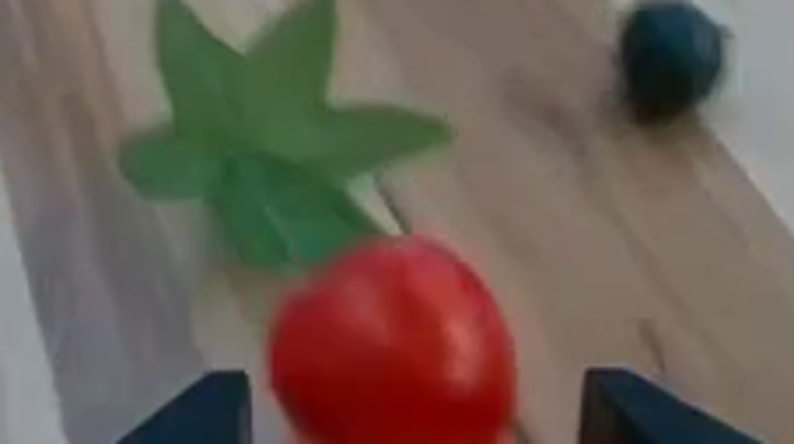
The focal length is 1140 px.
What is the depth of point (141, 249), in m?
0.135
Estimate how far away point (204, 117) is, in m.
0.147
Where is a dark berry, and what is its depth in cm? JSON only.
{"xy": [673, 54], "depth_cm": 14.3}
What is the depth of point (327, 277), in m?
0.112
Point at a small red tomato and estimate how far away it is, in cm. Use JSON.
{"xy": [393, 361], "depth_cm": 10.5}
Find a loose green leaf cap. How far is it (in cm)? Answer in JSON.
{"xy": [281, 138], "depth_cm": 14.4}
